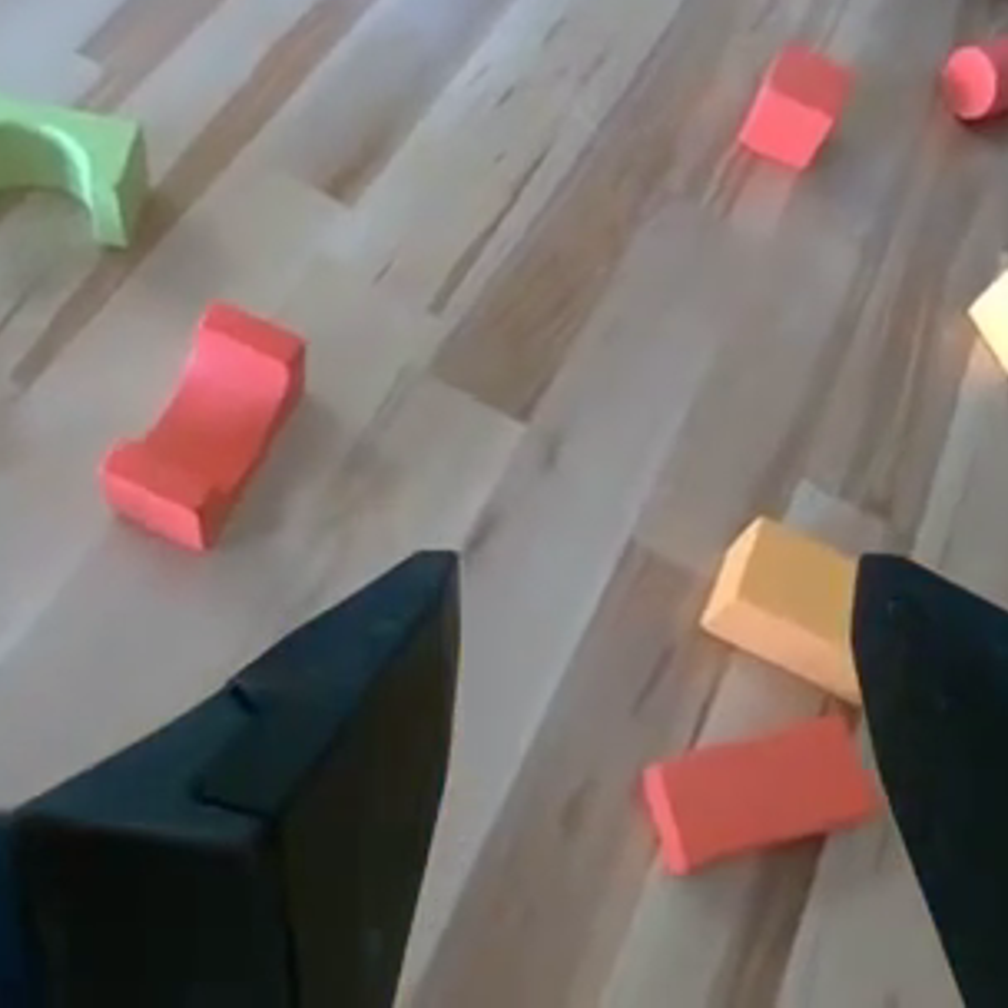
Operator: On a centred gripper, which side is a bumper pad against the red brick located at x=764, y=787 least needed, right or left?
Robot: left
Operator: Does a rightward nudge carry the red arch away from the centre or toward the centre of the image?
Robot: toward the centre
Operator: On the horizontal interval spanning the centers of the red arch and the red brick located at x=764, y=787, which end, right or left, is the red arch at?
Robot: left
Operator: Suppose the image is rotated 180 degrees. Which of the red arch or the red brick located at x=764, y=787 would end up nearer the bottom edge?
Robot: the red arch
